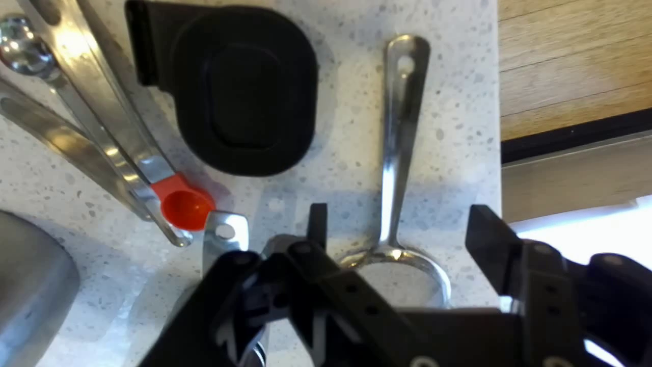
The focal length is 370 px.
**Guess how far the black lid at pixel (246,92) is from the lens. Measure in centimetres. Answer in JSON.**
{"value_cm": 13.6}

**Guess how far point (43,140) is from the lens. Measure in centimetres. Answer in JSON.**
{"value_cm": 15.7}

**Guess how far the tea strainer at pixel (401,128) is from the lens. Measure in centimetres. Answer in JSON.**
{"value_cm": 15.8}

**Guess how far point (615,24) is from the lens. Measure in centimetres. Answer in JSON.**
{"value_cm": 99.5}

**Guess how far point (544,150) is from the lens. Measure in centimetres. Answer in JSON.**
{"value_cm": 119.1}

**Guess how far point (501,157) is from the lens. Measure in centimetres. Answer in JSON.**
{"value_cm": 119.9}

